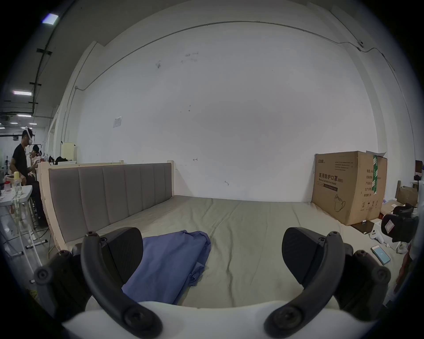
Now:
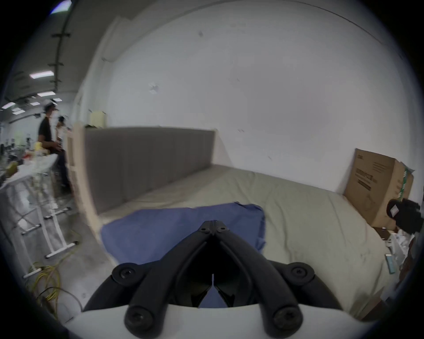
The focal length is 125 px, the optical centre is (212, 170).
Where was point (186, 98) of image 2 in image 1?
[145, 133]
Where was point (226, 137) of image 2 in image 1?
[183, 168]
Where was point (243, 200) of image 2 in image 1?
[191, 228]
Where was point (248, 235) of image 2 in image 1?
[185, 260]
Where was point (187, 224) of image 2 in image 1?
hidden
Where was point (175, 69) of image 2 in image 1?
[136, 104]
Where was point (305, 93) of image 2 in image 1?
[255, 113]
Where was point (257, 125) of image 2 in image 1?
[210, 153]
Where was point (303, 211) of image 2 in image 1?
[258, 230]
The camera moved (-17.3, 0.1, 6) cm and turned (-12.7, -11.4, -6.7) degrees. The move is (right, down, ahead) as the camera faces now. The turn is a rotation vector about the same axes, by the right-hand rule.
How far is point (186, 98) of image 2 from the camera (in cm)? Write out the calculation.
Same point in image 1: (145, 133)
Lens distortion: too large to triangulate
Estimated depth ~ 136.5 cm
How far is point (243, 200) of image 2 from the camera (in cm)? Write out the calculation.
Same point in image 1: (191, 228)
Lens distortion: too large to triangulate
Estimated depth ~ 67.1 cm
